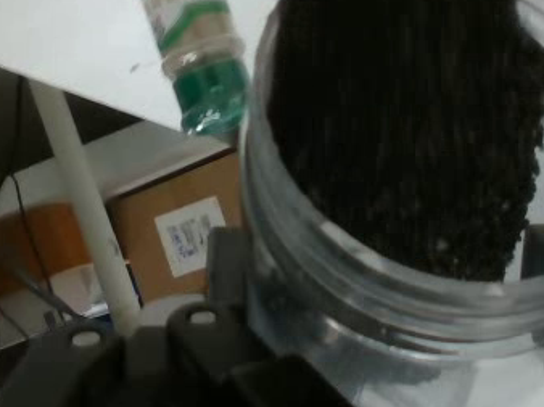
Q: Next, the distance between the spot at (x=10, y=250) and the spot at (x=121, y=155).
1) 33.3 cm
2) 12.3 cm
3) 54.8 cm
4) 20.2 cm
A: 4) 20.2 cm
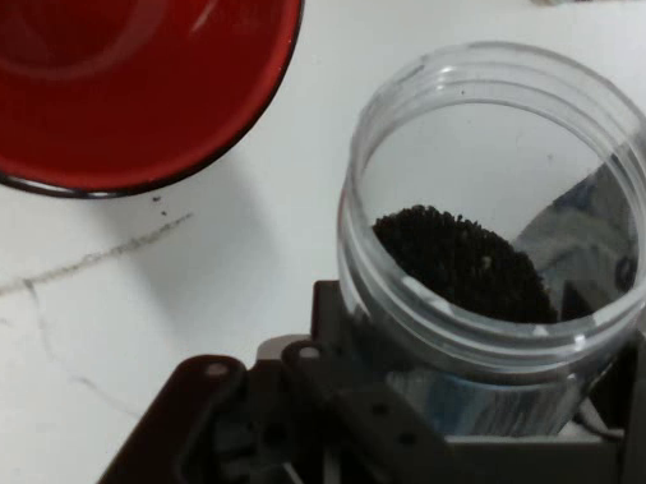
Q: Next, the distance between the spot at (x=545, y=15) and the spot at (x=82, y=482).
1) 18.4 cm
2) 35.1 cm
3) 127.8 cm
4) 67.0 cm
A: 2) 35.1 cm
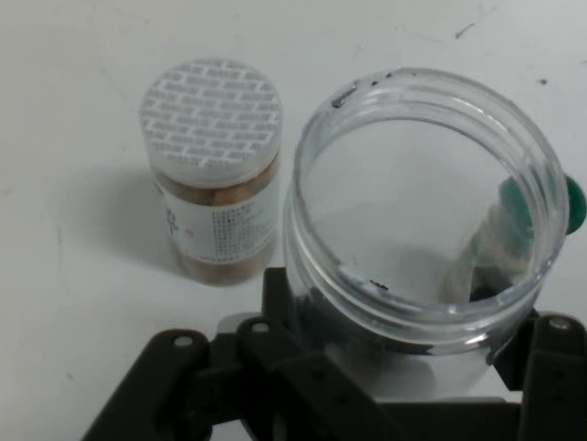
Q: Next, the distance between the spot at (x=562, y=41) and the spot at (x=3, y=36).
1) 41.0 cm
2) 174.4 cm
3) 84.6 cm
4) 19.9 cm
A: 1) 41.0 cm
